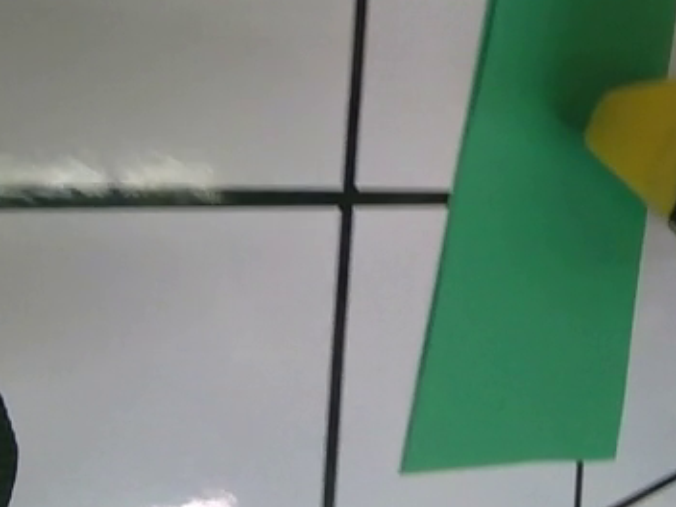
Relative to my fingers, the paper at (559, 202) is on my right.
The gripper's remaining advance to be level with the paper at (559, 202) is 114 mm.
